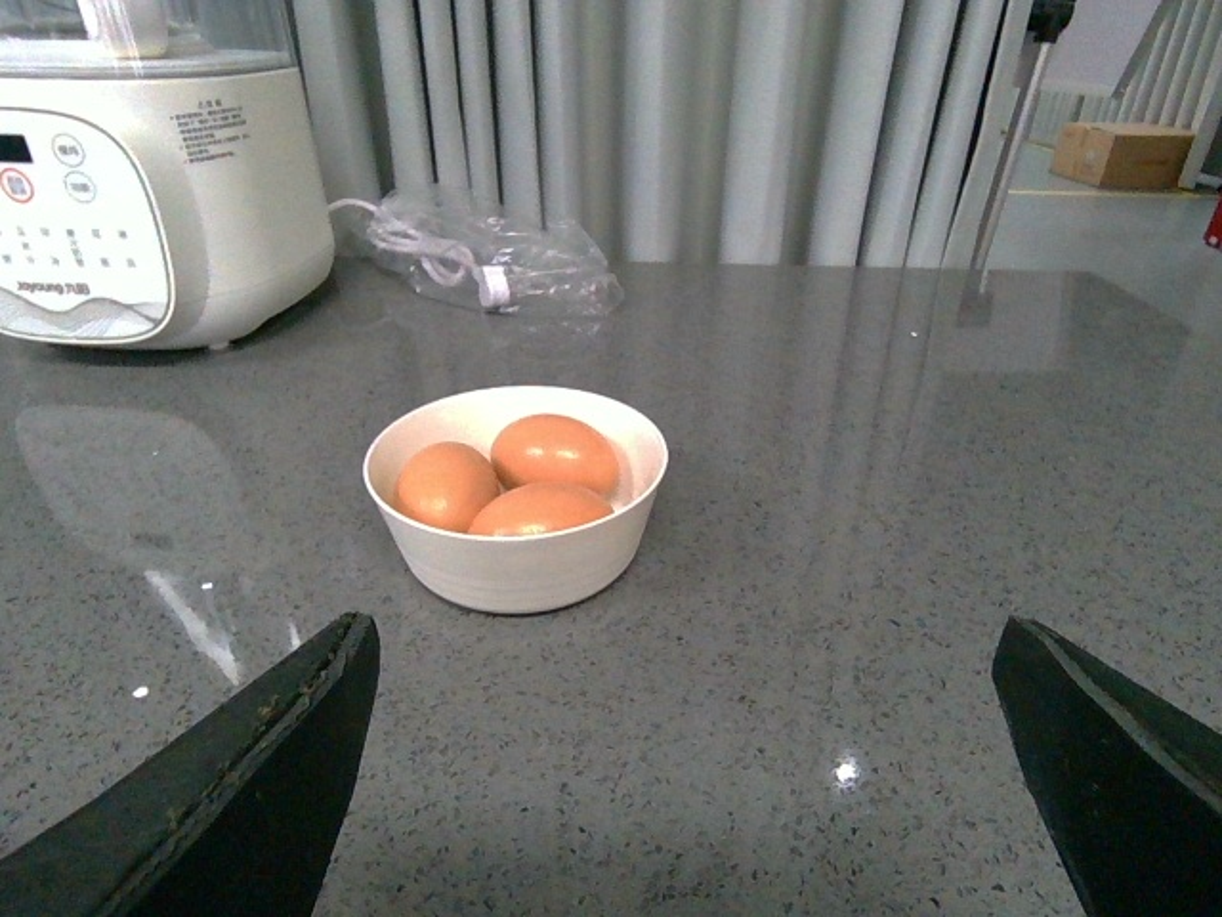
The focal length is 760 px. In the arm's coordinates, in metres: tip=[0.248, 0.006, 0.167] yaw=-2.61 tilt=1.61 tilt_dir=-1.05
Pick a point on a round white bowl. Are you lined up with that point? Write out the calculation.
Round white bowl: at (527, 574)
Going straight down, the gripper lands: below the picture
Error right in the picture ≈ -0.039 m
Error up in the picture ≈ 0.139 m
Picture right, in the arm's axes = (cos(yaw), sin(yaw)) = (cos(-2.61), sin(-2.61)) = (-0.862, -0.507)
Picture up, in the arm's axes = (-sin(yaw), cos(yaw)) = (0.507, -0.862)
Move = error right × picture right + error up × picture up = -0.039 × (-0.862, -0.507) + 0.139 × (0.507, -0.862) = (0.104, -0.100) m
Goal = tip + move = (0.248, 0.006) + (0.104, -0.100) = (0.352, -0.094) m
Length of the move = √(0.104² + (-0.100)²) = 0.144 m
Lined up (within 0.02 m)? 0.144 ≥ 0.02, so no
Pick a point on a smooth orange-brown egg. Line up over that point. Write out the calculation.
Smooth orange-brown egg: at (545, 507)
Going straight down, the gripper lands: below the picture
Error right in the picture ≈ -0.034 m
Error up in the picture ≈ 0.158 m
Picture right, in the arm's axes = (cos(yaw), sin(yaw)) = (cos(-2.61), sin(-2.61)) = (-0.862, -0.507)
Picture up, in the arm's axes = (-sin(yaw), cos(yaw)) = (0.507, -0.862)
Move = error right × picture right + error up × picture up = -0.034 × (-0.862, -0.507) + 0.158 × (0.507, -0.862) = (0.109, -0.119) m
Goal = tip + move = (0.248, 0.006) + (0.109, -0.119) = (0.357, -0.113) m
Length of the move = √(0.109² + (-0.119)²) = 0.161 m
Lined up already (within 0.02 m)? 0.161 ≥ 0.02, so no
